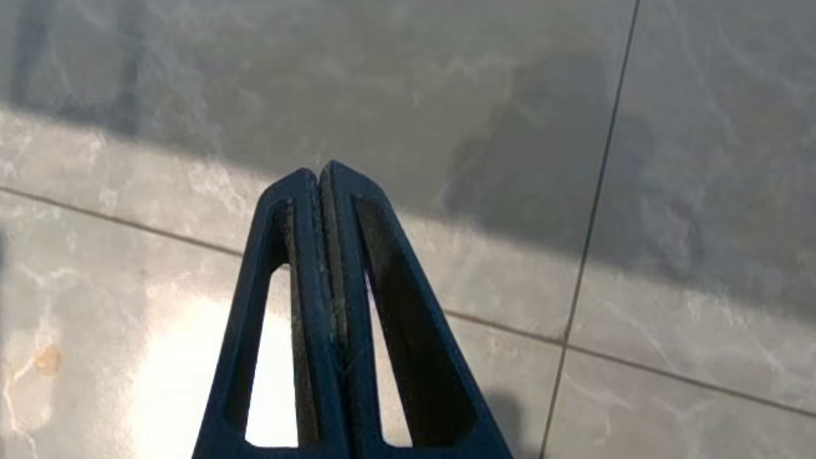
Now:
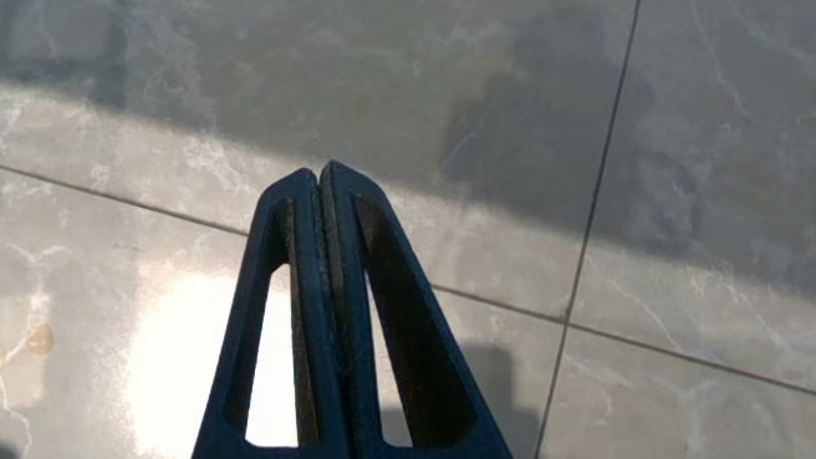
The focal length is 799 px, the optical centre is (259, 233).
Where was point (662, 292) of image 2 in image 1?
[659, 315]
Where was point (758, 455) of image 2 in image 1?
out of view
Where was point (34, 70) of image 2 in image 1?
[45, 98]
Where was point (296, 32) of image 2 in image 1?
[300, 63]
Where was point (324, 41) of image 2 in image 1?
[326, 71]
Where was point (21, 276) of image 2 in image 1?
[30, 298]
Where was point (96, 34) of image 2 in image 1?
[106, 64]
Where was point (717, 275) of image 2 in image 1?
[712, 298]
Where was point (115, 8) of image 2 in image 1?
[124, 39]
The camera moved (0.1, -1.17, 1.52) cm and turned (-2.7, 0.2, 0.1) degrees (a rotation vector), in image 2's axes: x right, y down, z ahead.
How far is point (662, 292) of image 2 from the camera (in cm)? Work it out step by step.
Same point in image 1: (659, 315)
Lens distortion: small
With the camera's turn undone = (659, 315) rotated by (2.7, -0.2, -0.1) degrees = (654, 276)
Shift in y = 276 − 292 = -16 px
Pixels from centre = 276 − 233 = 43 px
Depth = (focal length × move down − pixels from centre × move ahead) ÷ shift = (799 × (-1.17) − 43 × 1.52) ÷ (-16) = (-934.83 − 65.36) ÷ (-16) = -1000.19 ÷ (-16) = 62.5 cm
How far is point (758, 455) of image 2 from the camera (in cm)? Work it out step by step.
Same point in image 1: out of view, so can't triangulate
Estimated depth ≈ 59.3 cm
